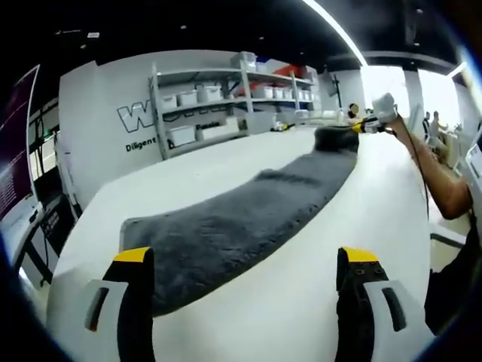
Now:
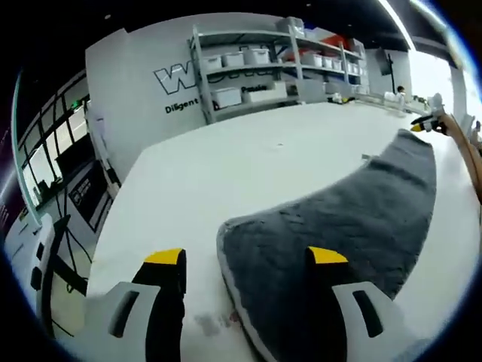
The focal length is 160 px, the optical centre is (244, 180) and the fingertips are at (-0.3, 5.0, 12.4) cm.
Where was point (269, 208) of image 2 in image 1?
[161, 213]
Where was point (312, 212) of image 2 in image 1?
[189, 213]
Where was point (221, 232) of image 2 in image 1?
[121, 230]
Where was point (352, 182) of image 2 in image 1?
[233, 192]
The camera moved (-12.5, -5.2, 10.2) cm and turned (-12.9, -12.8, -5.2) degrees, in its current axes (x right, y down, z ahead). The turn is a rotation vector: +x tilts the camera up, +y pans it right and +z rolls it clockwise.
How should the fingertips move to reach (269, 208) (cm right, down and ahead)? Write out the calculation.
Same point in image 1: (161, 213)
Lens distortion: too large to triangulate
Estimated depth ≈ 20.8 cm
Right of the camera = (x - centre x) × depth / focal length = (269 - 244) × 20.8 / 160 = 3.2 cm
Down from the camera = (y - centre y) × depth / focal length = (208 - 180) × 20.8 / 160 = 3.6 cm
Offset = (right, down, depth) - fingertips = (3.2, 3.6, 20.8) - (-0.3, 5.0, 12.4) = (3.5, -1.4, 8.4) cm
Would the fingertips close on that exact spot? no
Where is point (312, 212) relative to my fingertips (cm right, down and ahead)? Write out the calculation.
Same point in image 1: (189, 213)
Lens distortion: too large to triangulate
Estimated depth ≈ 18.9 cm
Right of the camera ≈ 8.8 cm
Down from the camera ≈ 4.0 cm
Offset = (right, down, depth) - fingertips = (8.8, 4.0, 18.9) - (-0.3, 5.0, 12.4) = (9.1, -1.0, 6.5) cm
Would the fingertips close on that exact spot? no
